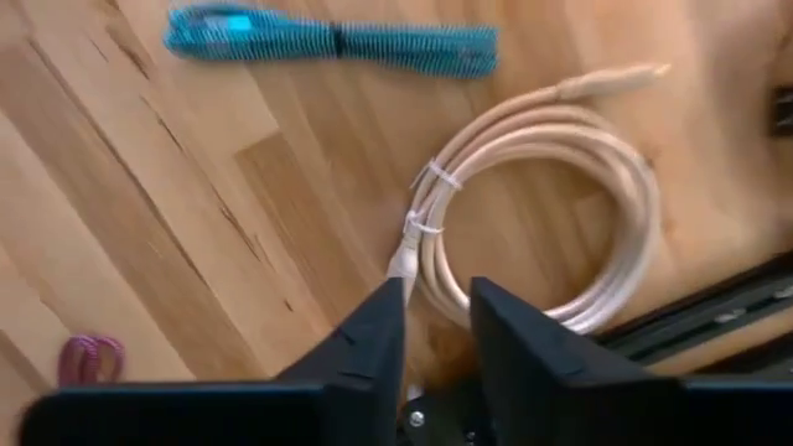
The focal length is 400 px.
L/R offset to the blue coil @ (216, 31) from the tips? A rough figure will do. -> Roughly 107 mm left.
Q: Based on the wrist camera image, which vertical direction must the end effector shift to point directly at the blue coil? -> Up.
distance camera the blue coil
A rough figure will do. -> That's 204 mm.
